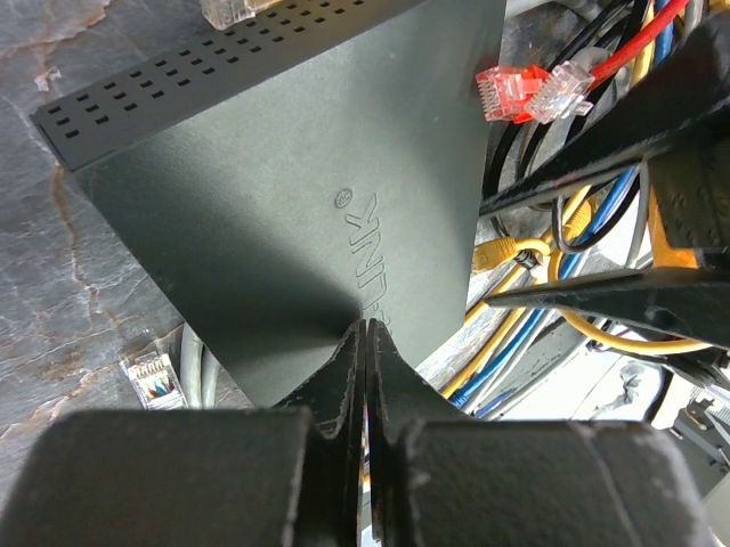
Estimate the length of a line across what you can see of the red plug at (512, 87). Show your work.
Actual size ≈ 1.4 cm
Endpoints: (512, 66), (512, 120)
Size in the image = 120 − 66 = 54 px
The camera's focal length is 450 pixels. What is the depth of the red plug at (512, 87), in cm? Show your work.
Distance = focal length × actual size / size in the image = 450 × 1.4 / 54 = 11.7 cm
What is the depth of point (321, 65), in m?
0.084
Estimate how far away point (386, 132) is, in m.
0.106
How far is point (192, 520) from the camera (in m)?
0.029
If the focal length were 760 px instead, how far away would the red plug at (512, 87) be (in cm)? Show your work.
Distance = focal length × actual size / size in the image = 760 × 1.4 / 54 = 19.7 cm
